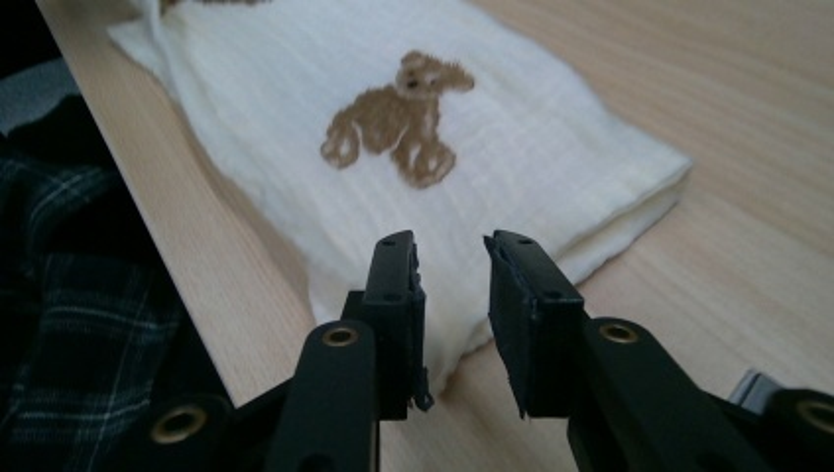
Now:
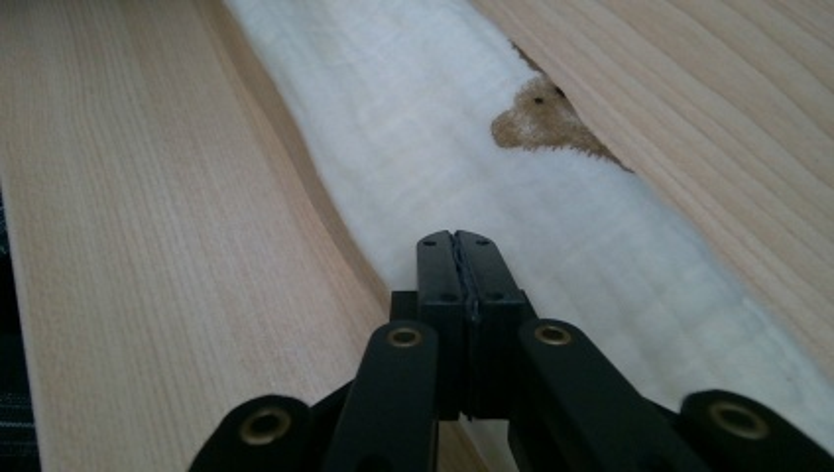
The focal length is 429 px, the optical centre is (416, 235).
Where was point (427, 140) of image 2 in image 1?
[362, 57]
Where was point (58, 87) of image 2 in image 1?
[126, 78]
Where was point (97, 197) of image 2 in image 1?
[163, 123]
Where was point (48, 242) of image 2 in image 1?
[136, 150]
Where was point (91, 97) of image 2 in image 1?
[148, 79]
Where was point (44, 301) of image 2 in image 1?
[140, 176]
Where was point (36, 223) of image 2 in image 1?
[126, 143]
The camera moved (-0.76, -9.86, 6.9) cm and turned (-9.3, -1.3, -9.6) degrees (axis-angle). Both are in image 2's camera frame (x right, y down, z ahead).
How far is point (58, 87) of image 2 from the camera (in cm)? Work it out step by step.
In image 1: (126, 78)
Lens distortion: small
Without the rotation = (126, 78) rotated by (9.3, 1.3, 9.6) degrees = (154, -54)
Shift in y = -54 - 87 = -141 px
Pixels from centre = -54 - 235 = -289 px
Depth = (focal length × move down - pixels from centre × move ahead) / shift = (429 × (-9.86) - (-289) × 6.9) / (-141) = (-4229.94 - (-1994.1)) / (-141) = -2235.84 / (-141) = 15.9 cm
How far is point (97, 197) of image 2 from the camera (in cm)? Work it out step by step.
In image 1: (163, 123)
Lens distortion: small
Without the rotation = (163, 123) rotated by (9.3, 1.3, 9.6) degrees = (189, 4)
Shift in y = 4 - 197 = -193 px
Pixels from centre = 4 - 235 = -231 px
Depth = (focal length × move down - pixels from centre × move ahead) / shift = (429 × (-9.86) - (-231) × 6.9) / (-193) = (-4229.94 - (-1593.9)) / (-193) = -2636.04 / (-193) = 13.7 cm
